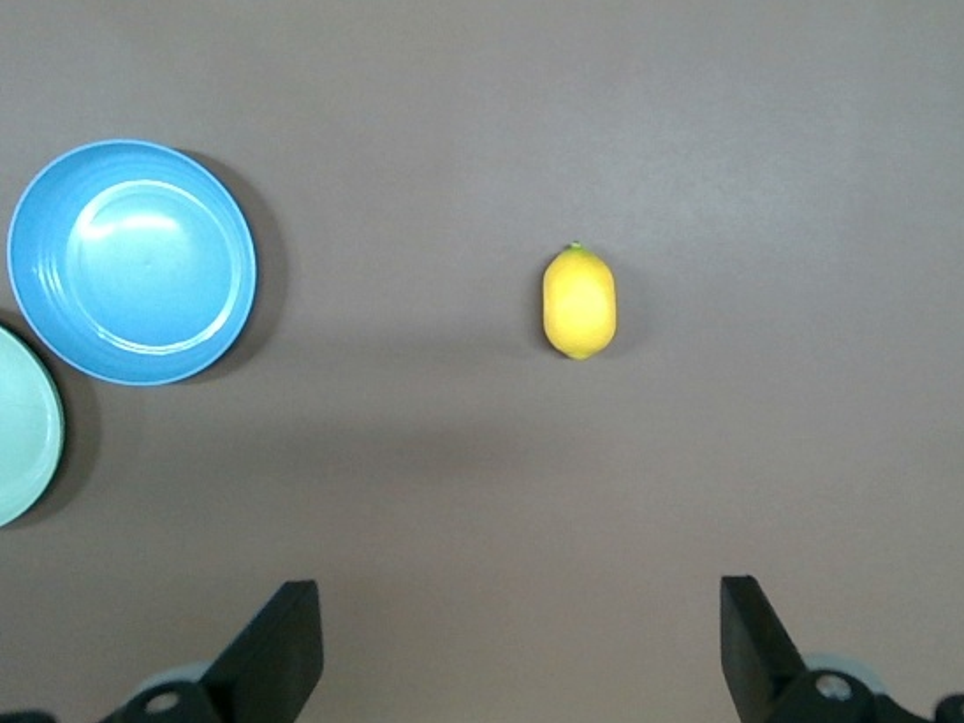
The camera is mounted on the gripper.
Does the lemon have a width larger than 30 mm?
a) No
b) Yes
b) Yes
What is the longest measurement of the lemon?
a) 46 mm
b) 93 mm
b) 93 mm
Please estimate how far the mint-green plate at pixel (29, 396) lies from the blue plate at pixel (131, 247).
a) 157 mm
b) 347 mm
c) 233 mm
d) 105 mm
a) 157 mm
